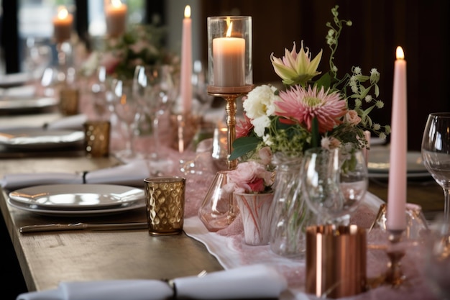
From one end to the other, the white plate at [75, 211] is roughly 25 centimeters.
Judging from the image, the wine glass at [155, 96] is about 24 centimeters long.
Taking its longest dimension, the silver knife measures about 23 centimeters.
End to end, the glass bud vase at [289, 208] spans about 16 centimeters.
